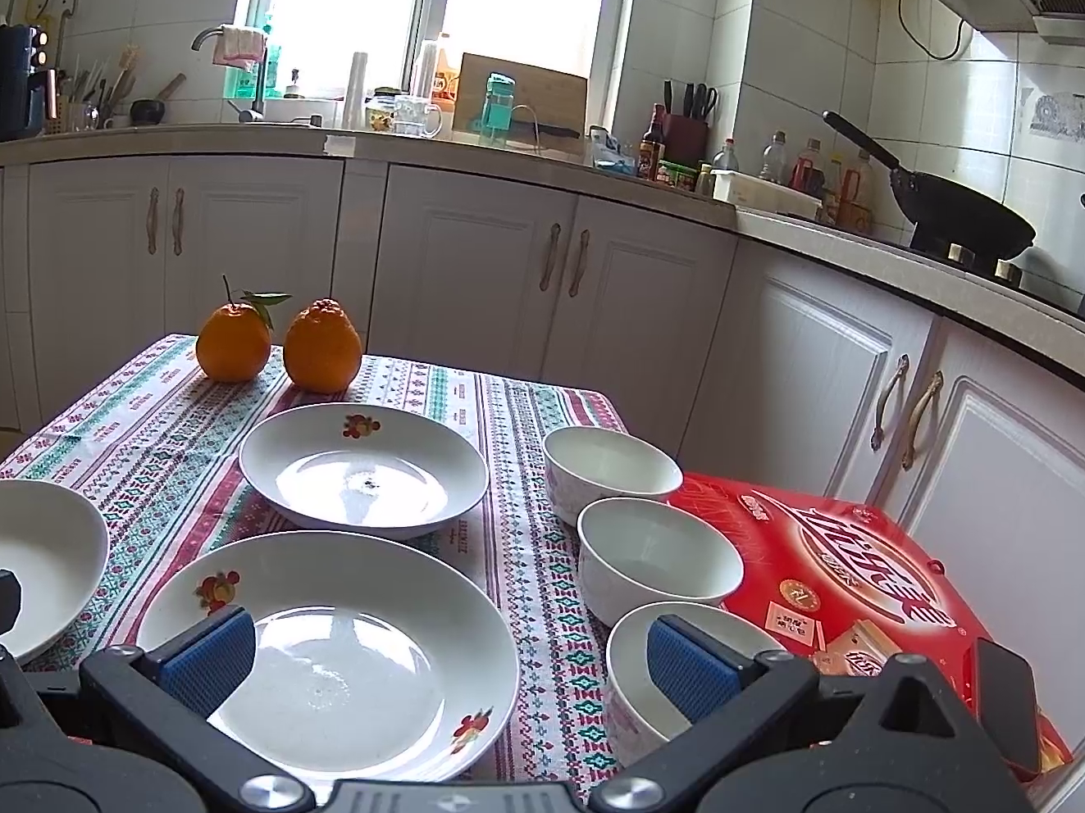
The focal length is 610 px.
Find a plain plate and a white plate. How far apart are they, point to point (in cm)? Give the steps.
Plain plate: pixel (385, 669), depth ≈ 30.0 cm
White plate: pixel (366, 469), depth ≈ 48.6 cm
Offset across the image ≈ 10.9 cm
Depth offset = 48.6 - 30.0 = 18.6 cm
Distance = √(offset across the image² + depth offset²) = √(10.9² + 18.6²) = 21.6 cm
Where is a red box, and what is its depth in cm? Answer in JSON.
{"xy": [836, 583], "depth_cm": 46.0}
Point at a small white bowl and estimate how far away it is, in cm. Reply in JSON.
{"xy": [640, 550], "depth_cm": 39.9}
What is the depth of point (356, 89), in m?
1.348
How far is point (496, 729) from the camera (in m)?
0.238
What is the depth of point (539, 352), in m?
1.287
